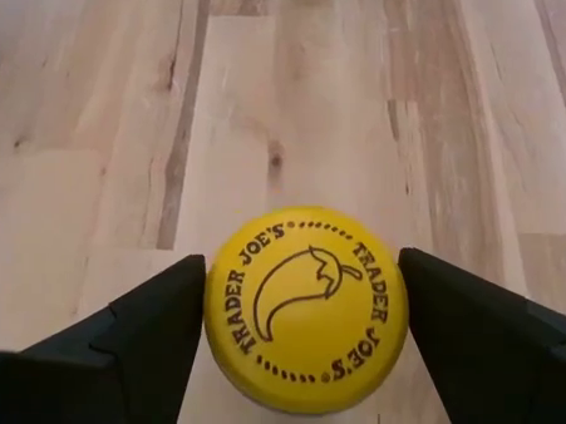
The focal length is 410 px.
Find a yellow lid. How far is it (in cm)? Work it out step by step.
Pixel: (305, 305)
Endpoints: (205, 310), (407, 310)
Span in the image = 407 - 205 = 202 px
True span ~ 4.7 cm
Depth = focal length * true span / span in the image = 410 * 4.7 / 202 = 9.5 cm
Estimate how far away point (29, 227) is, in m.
0.217
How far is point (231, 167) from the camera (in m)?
0.229
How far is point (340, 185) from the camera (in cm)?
22.4
